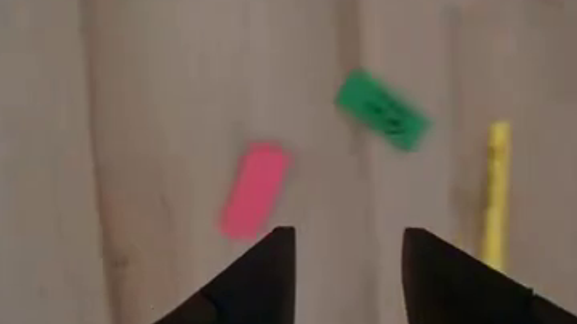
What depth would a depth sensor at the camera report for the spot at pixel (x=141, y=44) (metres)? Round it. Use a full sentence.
Measured from the camera, the spot at pixel (x=141, y=44) is 0.25 m away.
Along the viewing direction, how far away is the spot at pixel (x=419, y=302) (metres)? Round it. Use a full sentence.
Looking through the camera, the spot at pixel (x=419, y=302) is about 0.09 m away.
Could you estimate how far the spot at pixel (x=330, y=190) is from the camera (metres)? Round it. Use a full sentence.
The camera is separated from the spot at pixel (x=330, y=190) by 0.27 m.
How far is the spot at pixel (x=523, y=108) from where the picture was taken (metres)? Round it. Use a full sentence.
The camera is separated from the spot at pixel (x=523, y=108) by 0.29 m.
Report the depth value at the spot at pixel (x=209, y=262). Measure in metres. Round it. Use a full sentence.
From the viewpoint of this photo, the spot at pixel (x=209, y=262) is 0.26 m away.
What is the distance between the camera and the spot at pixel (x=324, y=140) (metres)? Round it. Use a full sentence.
From where the picture was taken, the spot at pixel (x=324, y=140) is about 0.27 m away.
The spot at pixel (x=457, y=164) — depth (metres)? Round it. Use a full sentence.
From where the picture was taken, the spot at pixel (x=457, y=164) is about 0.28 m away.
